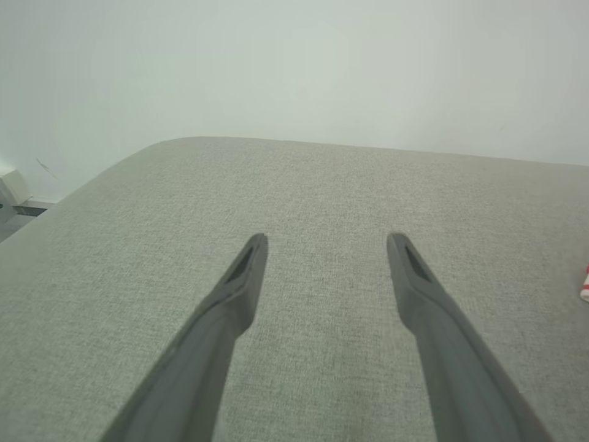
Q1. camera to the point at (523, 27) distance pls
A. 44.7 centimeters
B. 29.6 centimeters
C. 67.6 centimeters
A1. A

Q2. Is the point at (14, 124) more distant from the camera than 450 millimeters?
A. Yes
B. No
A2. A

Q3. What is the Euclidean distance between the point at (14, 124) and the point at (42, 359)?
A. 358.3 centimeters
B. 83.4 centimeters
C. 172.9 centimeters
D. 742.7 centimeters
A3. B

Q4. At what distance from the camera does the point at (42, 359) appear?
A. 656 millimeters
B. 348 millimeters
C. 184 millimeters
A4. C

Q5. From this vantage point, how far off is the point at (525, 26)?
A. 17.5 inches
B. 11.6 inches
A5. A

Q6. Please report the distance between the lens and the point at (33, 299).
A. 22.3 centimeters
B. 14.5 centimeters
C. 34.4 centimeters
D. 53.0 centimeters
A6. A

